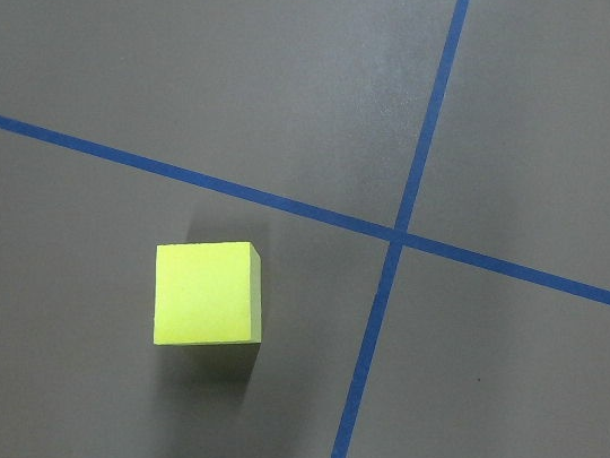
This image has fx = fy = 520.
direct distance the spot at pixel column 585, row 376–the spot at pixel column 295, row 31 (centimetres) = 34.7
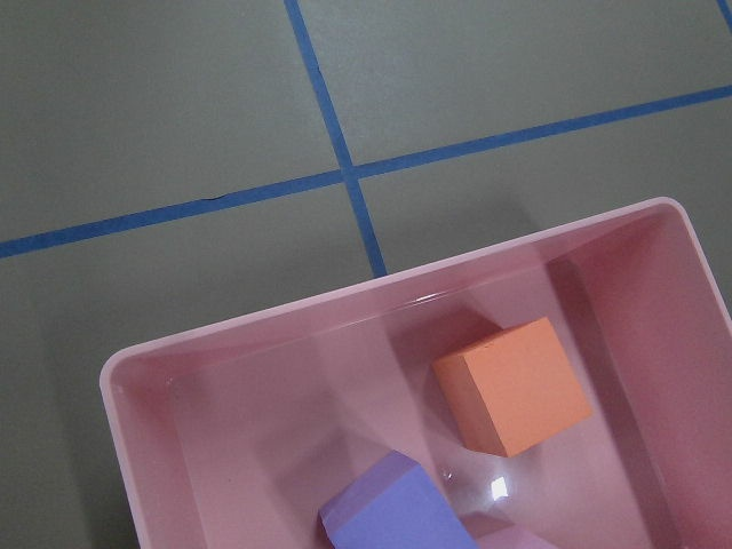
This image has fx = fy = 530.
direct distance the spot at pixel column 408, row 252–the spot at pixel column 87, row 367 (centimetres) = 22.3
